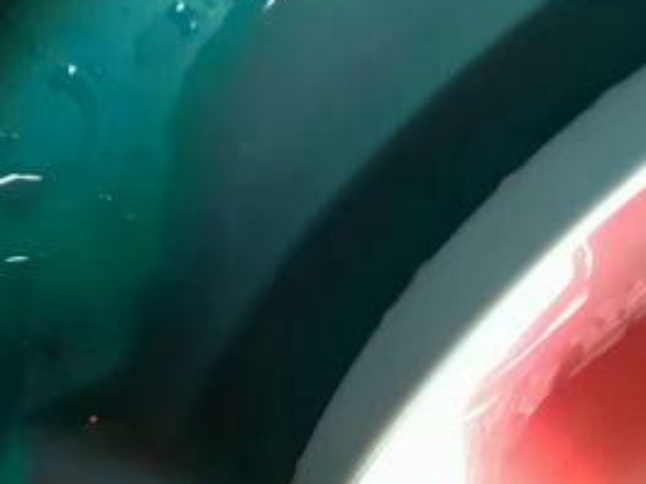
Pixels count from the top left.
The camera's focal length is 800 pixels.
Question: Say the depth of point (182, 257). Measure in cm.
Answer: Looks like 8.4cm.

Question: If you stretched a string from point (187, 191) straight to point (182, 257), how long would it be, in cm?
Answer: approx 0.8cm

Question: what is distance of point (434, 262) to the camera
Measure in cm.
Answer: It's 9.3cm away.

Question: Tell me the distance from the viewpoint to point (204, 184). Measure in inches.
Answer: Around 3.2in.

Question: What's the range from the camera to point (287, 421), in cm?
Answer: It's 9.8cm away.

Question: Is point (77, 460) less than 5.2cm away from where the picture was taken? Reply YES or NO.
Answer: NO

